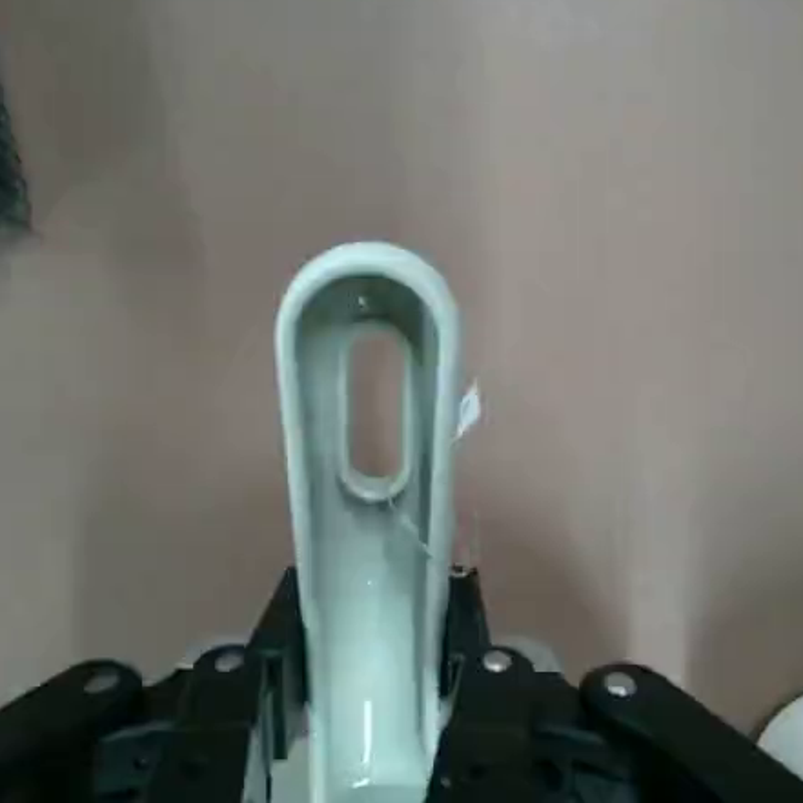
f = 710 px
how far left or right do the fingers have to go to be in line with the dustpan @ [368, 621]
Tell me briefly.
Should be 0.1 inches left.
